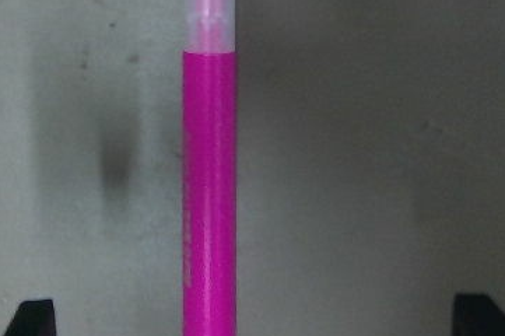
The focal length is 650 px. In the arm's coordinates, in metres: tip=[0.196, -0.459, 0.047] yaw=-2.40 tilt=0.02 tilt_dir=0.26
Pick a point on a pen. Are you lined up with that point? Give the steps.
Pen: pixel (210, 188)
Where the gripper would land: (243, 253)
Gap right in the picture ≈ -0.010 m
Gap up in the picture ≈ 0.025 m
Picture right, in the arm's axes = (cos(yaw), sin(yaw)) = (cos(-2.40), sin(-2.40)) = (-0.737, -0.675)
Picture up, in the arm's axes = (-sin(yaw), cos(yaw)) = (0.675, -0.737)
Move = gap right × picture right + gap up × picture up = -0.010 × (-0.737, -0.675) + 0.025 × (0.675, -0.737) = (0.024, -0.012) m
Target = tip + move = (0.196, -0.459) + (0.024, -0.012) = (0.220, -0.471) m
Length of the move = √(0.024² + (-0.012)²) = 0.027 m
Lined up (within 0.02 m)? 0.027 ≥ 0.02, so no
